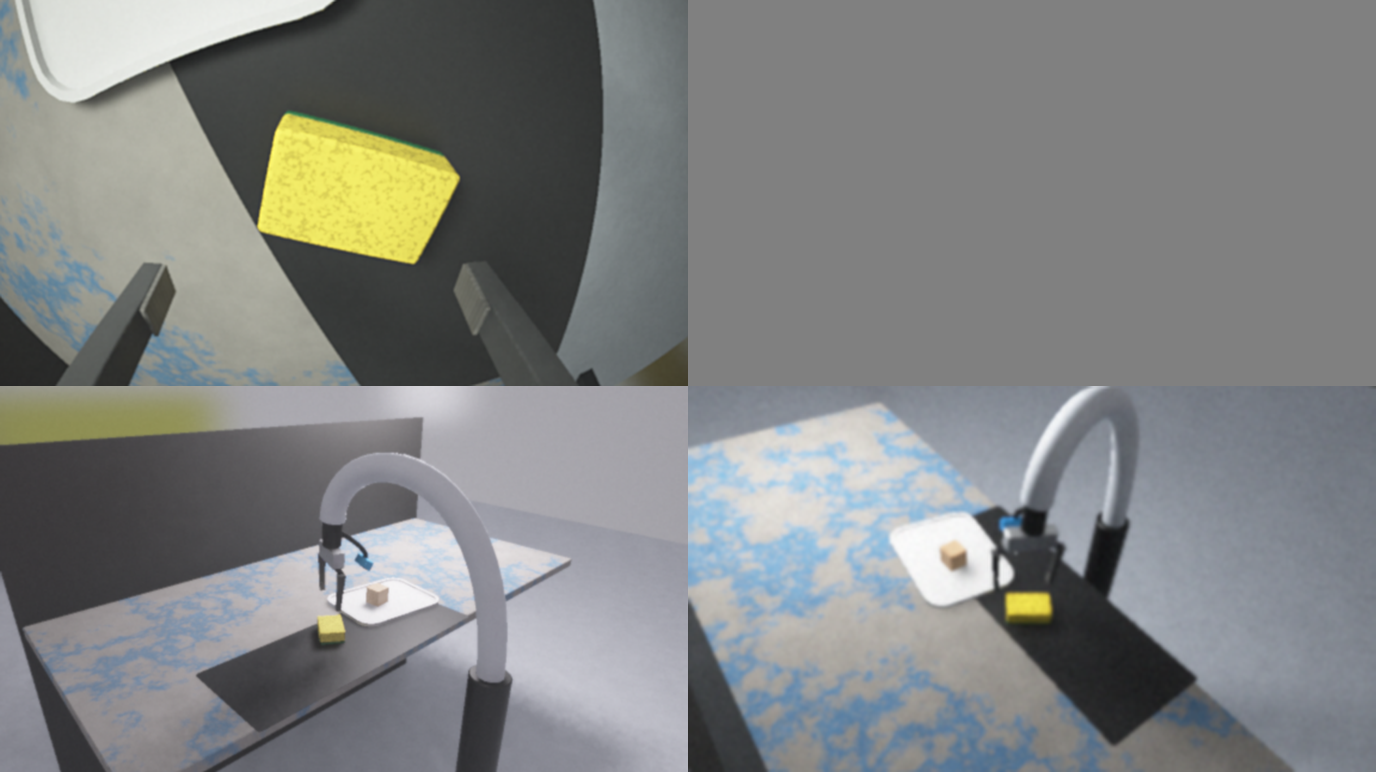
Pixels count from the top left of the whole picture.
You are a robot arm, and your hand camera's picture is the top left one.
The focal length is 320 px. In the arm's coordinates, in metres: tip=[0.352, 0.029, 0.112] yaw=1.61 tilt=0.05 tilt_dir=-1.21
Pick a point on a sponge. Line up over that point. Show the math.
Sponge: pixel (354, 189)
Where the gripper would land: (321, 197)
Gap right in the image ≈ 0.016 m
Gap up in the image ≈ 0.005 m
Image right, in the arm's axes = (cos(yaw), sin(yaw)) = (cos(1.61), sin(1.61)) = (-0.039, 0.999)
Image up, in the arm's axes = (-sin(yaw), cos(yaw)) = (-0.999, -0.039)
Move = gap right * image right + gap up * image up = 0.016 * (-0.039, 0.999) + 0.005 * (-0.999, -0.039) = (-0.006, 0.016) m
Target = tip + move = (0.352, 0.029) + (-0.006, 0.016) = (0.346, 0.045) m
Distance to move = sqrt((-0.006)^2 + 0.016^2) = 0.017 m
Lined up to begin with (within 0.02 m)? 0.017 < 0.02, so yes
